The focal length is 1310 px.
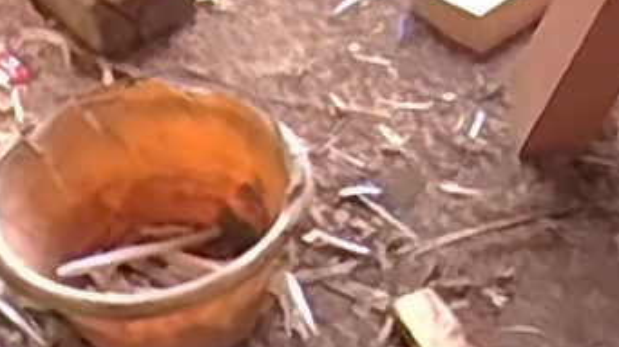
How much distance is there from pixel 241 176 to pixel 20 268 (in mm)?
206

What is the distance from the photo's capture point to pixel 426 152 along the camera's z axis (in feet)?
4.058

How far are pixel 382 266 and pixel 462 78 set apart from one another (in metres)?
0.237

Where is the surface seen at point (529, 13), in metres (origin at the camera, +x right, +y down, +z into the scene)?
(0.227, -0.165, 1.340)

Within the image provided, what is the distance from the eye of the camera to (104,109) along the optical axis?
1.113 meters

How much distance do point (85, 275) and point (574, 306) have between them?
41.9 centimetres

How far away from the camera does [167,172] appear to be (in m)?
1.143

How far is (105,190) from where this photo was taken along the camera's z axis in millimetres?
1131

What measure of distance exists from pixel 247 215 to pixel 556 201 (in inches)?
10.85

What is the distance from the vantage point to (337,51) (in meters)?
1.357

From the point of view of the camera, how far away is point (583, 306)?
1.096m

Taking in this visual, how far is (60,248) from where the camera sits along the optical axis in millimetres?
1110

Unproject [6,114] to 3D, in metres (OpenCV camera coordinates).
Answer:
(-0.307, -0.060, 1.339)

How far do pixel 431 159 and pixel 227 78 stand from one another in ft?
0.868

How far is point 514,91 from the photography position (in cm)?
127.0

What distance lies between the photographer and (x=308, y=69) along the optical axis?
1.340m

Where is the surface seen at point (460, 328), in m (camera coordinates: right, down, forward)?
(0.125, 0.128, 1.079)

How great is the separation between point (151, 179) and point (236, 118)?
120 millimetres
